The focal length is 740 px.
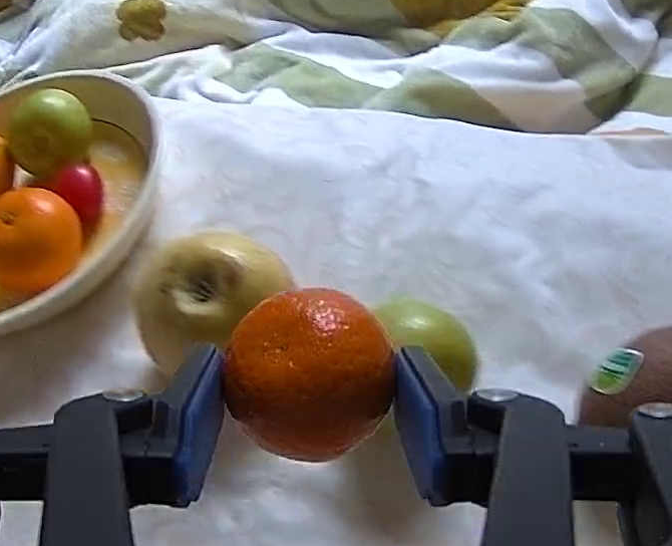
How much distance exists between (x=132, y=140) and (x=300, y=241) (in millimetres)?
134

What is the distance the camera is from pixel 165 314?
297mm

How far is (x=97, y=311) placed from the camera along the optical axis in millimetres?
369

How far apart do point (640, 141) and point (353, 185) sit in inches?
6.17

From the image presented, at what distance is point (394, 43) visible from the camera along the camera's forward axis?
0.734 metres

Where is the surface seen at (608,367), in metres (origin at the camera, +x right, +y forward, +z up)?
(0.102, 0.267, -0.037)

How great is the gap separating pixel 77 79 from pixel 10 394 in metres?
0.205

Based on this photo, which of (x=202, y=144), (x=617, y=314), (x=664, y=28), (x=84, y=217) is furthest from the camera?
(x=664, y=28)

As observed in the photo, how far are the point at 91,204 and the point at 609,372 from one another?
274mm

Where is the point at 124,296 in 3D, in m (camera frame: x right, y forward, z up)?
(-0.107, 0.371, -0.013)

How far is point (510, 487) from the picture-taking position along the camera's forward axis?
0.259ft

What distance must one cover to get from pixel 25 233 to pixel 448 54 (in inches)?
15.84

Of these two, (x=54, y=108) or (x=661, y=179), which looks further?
(x=54, y=108)

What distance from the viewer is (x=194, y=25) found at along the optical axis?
788 mm

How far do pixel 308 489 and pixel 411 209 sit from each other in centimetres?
14.7

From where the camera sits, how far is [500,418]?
0.339ft

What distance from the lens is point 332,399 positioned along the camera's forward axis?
12.8cm

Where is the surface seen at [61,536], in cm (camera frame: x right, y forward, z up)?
(-2.6, 6.7, -2.7)

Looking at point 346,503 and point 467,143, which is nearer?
point 346,503

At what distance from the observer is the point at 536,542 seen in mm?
68

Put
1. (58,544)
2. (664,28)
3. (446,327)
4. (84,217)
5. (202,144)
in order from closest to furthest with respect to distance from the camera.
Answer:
(58,544) → (446,327) → (84,217) → (202,144) → (664,28)

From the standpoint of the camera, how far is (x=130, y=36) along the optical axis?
80.0cm

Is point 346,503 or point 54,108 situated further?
point 54,108
